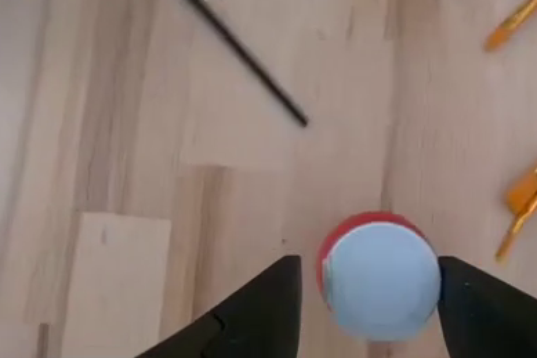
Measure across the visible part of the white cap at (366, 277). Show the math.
True span ≈ 2.8 cm
Edges: (316, 277), (439, 277)
Span in the image = 439 - 316 = 123 px
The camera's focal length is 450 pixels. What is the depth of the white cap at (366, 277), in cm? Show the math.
Distance = focal length × true span / span in the image = 450 × 2.8 / 123 = 10.2 cm
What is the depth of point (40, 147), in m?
0.201
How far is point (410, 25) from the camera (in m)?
0.206
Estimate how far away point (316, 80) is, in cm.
20.4
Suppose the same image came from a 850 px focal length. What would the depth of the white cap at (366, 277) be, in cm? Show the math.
Distance = focal length × true span / span in the image = 850 × 2.8 / 123 = 19.3 cm
